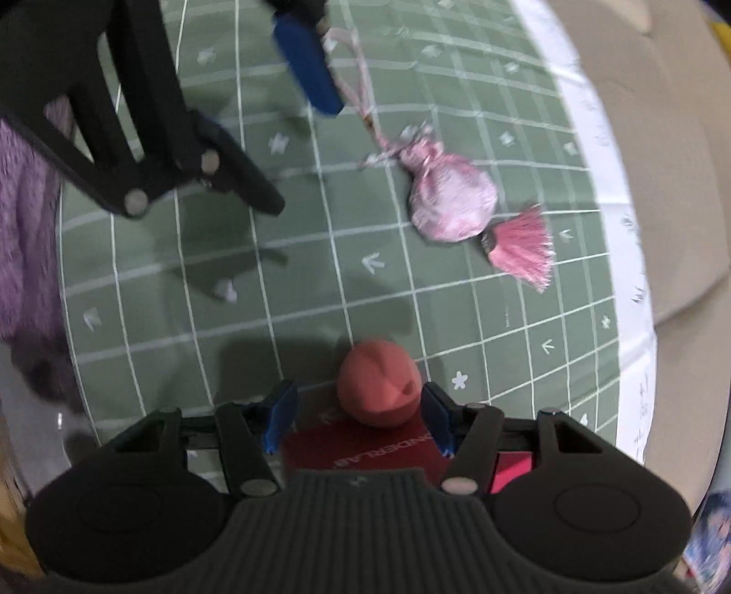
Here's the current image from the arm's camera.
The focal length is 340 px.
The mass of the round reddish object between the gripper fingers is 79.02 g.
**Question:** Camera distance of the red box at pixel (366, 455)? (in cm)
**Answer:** 16.3

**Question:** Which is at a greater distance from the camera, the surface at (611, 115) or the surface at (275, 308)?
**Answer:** surface at (611, 115)

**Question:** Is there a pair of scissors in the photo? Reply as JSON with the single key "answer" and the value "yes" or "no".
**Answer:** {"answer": "no"}

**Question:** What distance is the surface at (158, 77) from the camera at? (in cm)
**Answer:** 6.2

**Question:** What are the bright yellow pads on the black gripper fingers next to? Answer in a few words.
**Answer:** The pads are blue, not yellow.

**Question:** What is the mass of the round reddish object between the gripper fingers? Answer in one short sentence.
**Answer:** Its mass is 79.02 g.

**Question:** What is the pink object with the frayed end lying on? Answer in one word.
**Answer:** Cloth

